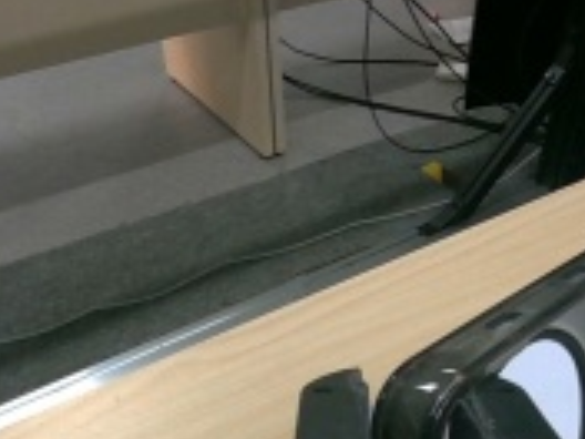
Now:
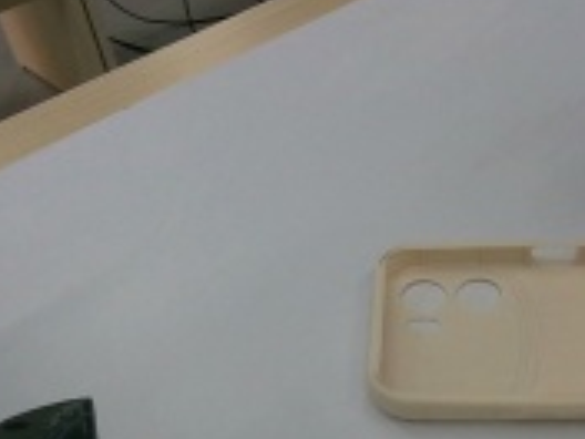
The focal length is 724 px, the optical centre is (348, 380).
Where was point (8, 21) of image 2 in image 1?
[173, 40]
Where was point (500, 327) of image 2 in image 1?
out of view
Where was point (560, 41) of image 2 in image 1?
out of view
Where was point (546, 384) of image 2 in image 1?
out of view
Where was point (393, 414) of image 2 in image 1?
out of view
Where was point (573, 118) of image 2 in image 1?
out of view
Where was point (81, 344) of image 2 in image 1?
out of view
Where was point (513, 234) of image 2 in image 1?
out of view
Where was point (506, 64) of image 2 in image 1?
out of view
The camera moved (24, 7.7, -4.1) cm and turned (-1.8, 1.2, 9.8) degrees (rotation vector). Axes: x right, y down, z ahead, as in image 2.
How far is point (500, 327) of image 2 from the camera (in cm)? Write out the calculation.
Match in image 1: out of view, so can't triangulate
Depth by eye ~ 26.7 cm
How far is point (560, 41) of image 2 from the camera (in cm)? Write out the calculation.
Match in image 1: out of view, so can't triangulate
Depth by eye ~ 41.4 cm
